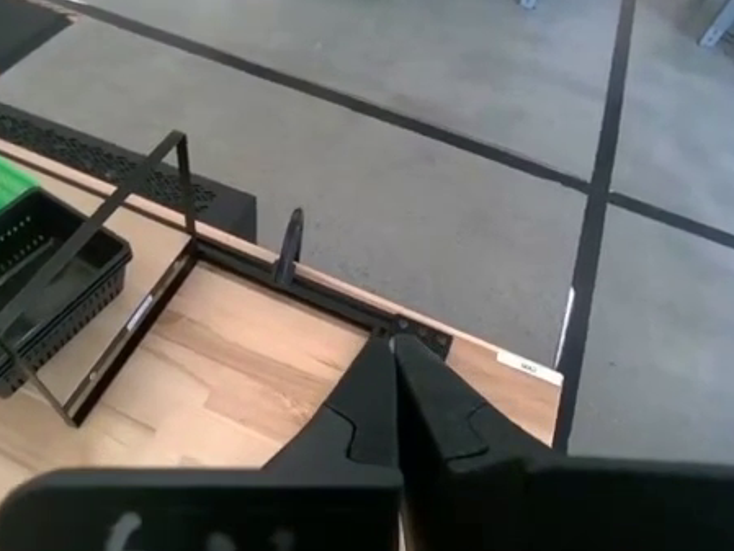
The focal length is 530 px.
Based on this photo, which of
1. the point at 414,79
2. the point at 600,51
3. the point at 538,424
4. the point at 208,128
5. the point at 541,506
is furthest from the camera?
the point at 600,51

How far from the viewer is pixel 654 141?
2.28m

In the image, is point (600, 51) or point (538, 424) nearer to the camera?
point (538, 424)

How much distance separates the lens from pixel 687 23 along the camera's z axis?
293.8cm

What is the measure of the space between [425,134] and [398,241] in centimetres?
56.1

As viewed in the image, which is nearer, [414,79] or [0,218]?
[0,218]

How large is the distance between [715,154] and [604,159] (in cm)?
54.0

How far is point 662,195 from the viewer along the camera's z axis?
2.08 metres

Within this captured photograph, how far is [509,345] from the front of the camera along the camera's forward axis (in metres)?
1.56

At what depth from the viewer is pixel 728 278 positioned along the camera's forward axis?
1.87 m

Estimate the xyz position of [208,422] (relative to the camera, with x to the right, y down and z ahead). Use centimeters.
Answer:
(-14.1, 13.0, 46.3)

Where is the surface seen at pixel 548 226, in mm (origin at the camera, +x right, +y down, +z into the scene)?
(624, -170, 1876)

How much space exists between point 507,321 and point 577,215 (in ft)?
1.90

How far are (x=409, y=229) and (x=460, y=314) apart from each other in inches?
13.40

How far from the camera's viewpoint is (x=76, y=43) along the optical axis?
6.697 ft

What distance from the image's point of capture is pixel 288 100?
2044mm

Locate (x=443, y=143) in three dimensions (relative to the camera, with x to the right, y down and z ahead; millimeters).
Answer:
(289, -506, 2042)

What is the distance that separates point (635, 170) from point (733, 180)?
0.42 m

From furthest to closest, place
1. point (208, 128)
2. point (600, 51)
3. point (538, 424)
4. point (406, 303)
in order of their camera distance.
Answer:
1. point (600, 51)
2. point (208, 128)
3. point (406, 303)
4. point (538, 424)

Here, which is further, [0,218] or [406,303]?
[406,303]

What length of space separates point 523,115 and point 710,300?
0.98 metres

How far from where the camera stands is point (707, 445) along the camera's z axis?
1.49 metres

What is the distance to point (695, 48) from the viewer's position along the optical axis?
110.16 inches
